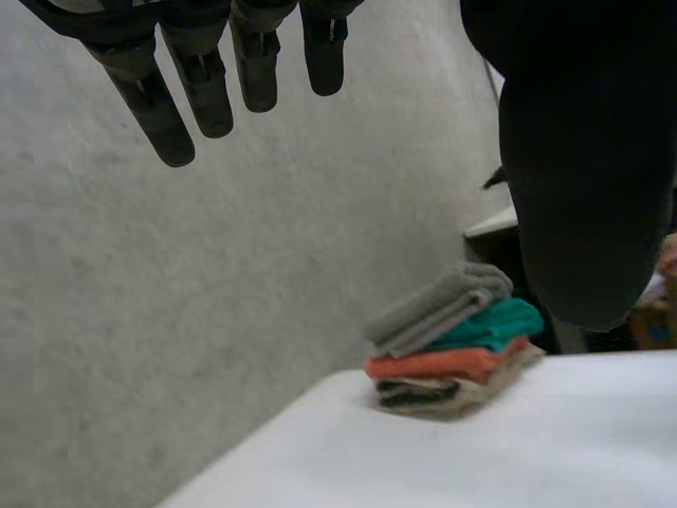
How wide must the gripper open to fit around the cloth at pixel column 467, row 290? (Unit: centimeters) Roughly 6.9 centimeters.
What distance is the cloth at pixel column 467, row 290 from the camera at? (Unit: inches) Close to 23.3 inches.
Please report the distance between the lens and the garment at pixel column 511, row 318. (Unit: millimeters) Roughly 615 millimeters.
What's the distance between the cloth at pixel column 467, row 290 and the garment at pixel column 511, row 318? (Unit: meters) 0.087 meters
